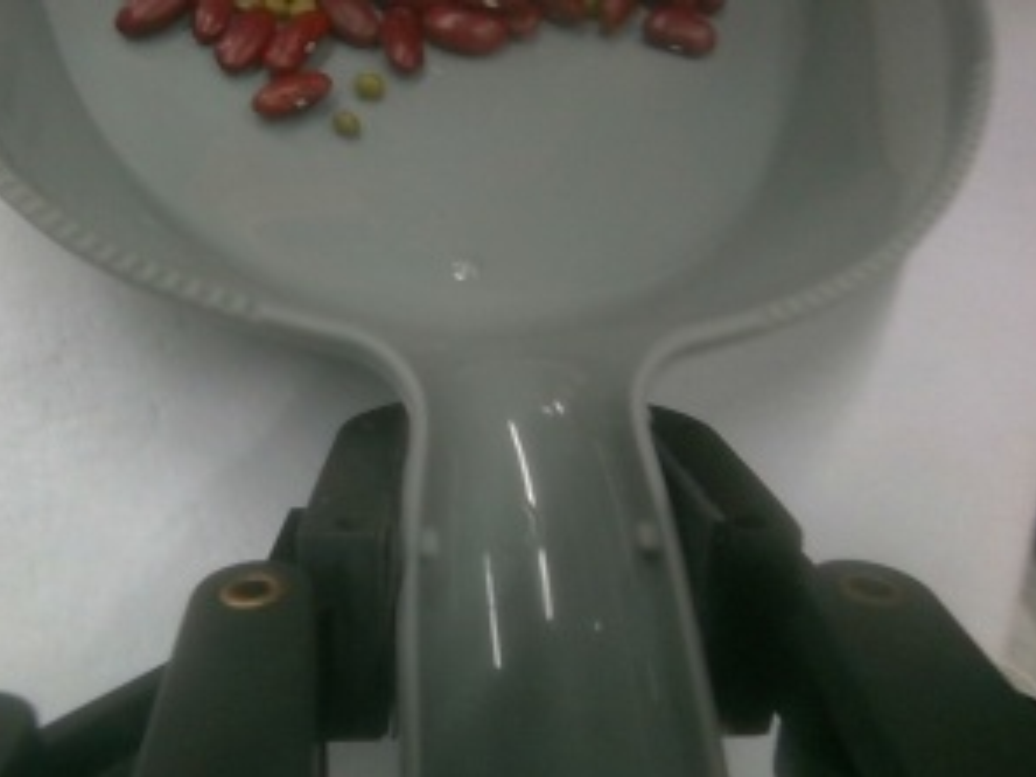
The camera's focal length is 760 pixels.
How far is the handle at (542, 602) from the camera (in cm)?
7.5
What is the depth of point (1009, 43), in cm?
17.9
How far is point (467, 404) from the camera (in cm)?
9.3
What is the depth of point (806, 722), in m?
0.063
